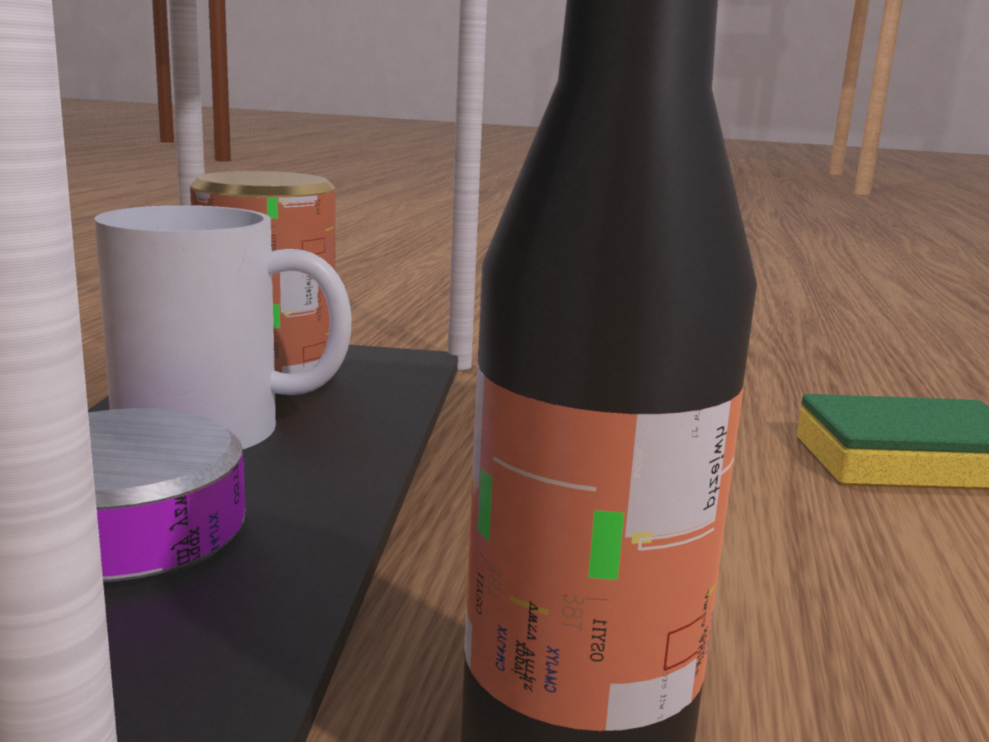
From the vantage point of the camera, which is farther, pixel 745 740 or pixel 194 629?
pixel 194 629

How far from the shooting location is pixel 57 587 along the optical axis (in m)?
0.109

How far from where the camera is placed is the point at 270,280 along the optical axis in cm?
43.1

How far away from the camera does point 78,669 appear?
0.373ft

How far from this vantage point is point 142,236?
38.6cm

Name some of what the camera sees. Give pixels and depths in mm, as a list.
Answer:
- sponge [898,439]: 437 mm

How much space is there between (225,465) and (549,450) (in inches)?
6.91

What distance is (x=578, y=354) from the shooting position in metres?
0.185

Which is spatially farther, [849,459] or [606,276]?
[849,459]

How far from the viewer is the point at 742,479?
446 millimetres

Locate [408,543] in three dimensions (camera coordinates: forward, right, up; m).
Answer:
(0.370, -0.034, -0.068)

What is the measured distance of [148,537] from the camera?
30.9 centimetres

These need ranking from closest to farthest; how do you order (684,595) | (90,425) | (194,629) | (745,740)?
1. (684,595)
2. (745,740)
3. (194,629)
4. (90,425)

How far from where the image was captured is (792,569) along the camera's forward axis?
0.365m

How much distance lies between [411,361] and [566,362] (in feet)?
1.272

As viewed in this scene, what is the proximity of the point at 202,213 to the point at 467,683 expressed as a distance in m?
0.301

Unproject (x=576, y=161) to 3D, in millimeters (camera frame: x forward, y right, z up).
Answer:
(184, 16, 41)

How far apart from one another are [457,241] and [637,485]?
1.277 ft
